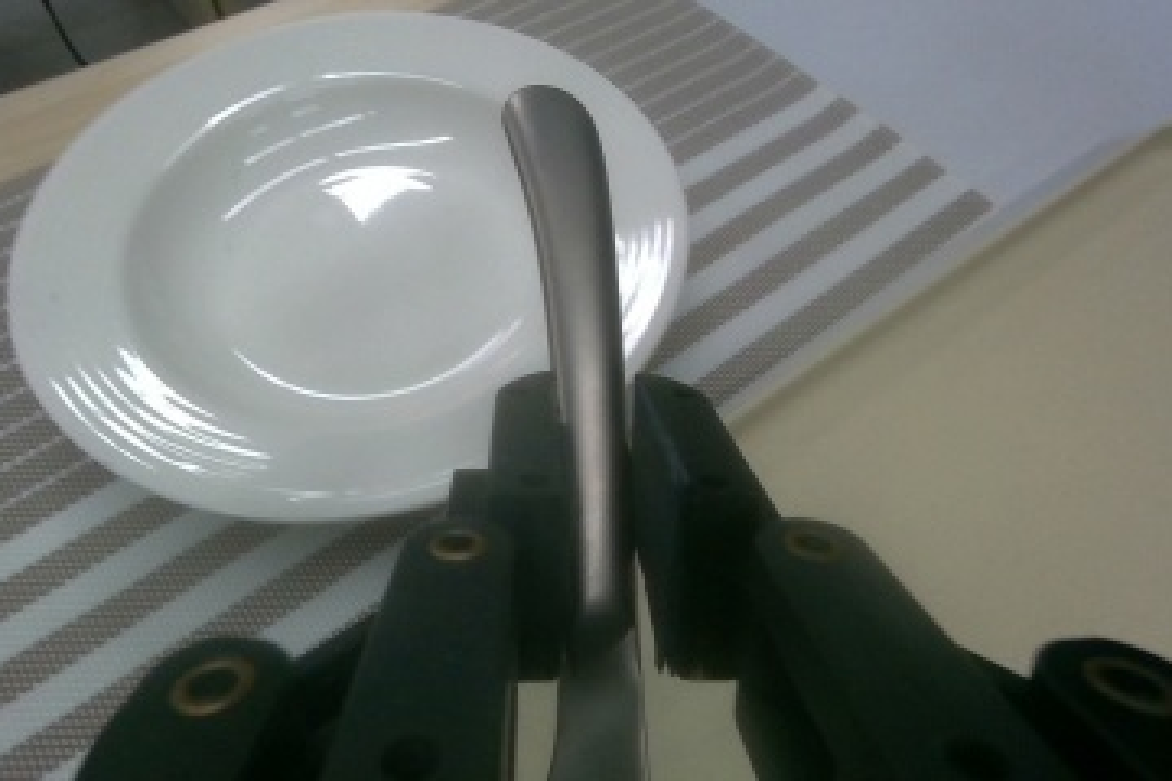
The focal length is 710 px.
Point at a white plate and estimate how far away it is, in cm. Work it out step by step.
Position in the image: (281, 320)
Endpoints: (73, 438), (606, 83)
Apparent span = √((606 - 73)² + (438 - 83)²) = 640 px
Real span ≈ 20.8 cm
Distance = focal length · real span / apparent span = 710 · 20.8 / 640 = 23.1 cm
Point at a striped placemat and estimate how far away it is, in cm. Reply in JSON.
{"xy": [30, 577], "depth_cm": 19.9}
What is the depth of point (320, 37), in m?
0.27
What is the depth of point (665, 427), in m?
0.08
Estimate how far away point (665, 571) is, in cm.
7.8
